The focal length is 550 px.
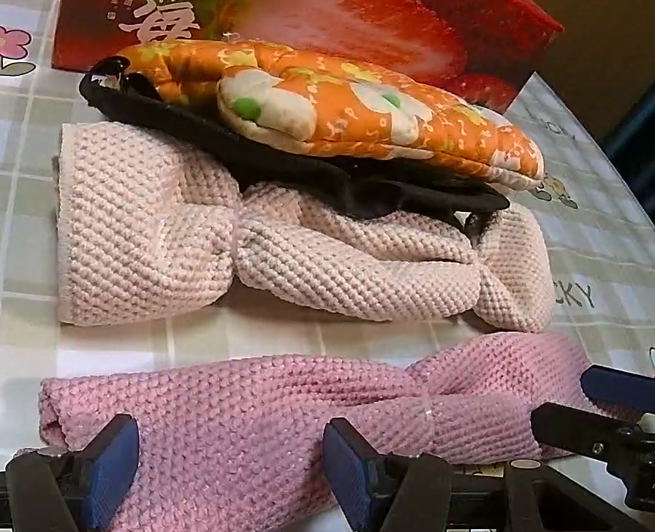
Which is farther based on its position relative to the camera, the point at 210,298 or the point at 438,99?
the point at 438,99

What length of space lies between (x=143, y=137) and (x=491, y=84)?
0.263 metres

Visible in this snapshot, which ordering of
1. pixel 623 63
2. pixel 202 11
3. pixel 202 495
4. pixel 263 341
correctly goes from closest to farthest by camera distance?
pixel 202 495 → pixel 263 341 → pixel 202 11 → pixel 623 63

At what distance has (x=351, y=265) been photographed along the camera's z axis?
0.213m

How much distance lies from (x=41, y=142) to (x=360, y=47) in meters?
0.188

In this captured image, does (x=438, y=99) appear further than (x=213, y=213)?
Yes

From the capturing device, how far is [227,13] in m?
0.269

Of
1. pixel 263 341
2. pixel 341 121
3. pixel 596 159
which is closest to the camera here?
pixel 341 121

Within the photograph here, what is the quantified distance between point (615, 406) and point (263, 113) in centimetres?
24.2

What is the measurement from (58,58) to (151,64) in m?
0.095

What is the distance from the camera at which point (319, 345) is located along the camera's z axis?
229 millimetres

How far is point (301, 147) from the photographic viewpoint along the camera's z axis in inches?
7.37

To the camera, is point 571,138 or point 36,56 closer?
point 36,56

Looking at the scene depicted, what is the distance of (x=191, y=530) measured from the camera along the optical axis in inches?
5.40

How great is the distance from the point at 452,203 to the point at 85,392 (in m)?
0.183

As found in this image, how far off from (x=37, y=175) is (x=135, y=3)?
0.354ft

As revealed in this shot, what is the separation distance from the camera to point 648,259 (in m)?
0.481

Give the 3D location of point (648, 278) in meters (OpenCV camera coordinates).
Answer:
(0.309, 0.006, 0.455)

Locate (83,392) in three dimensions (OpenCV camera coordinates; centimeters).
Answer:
(-7.2, 3.8, 14.8)

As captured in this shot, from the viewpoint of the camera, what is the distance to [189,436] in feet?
0.490

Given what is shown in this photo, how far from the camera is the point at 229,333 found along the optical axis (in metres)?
0.212

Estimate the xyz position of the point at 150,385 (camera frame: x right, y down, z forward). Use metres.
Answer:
(-0.053, 0.036, 0.155)

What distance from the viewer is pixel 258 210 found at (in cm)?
20.6
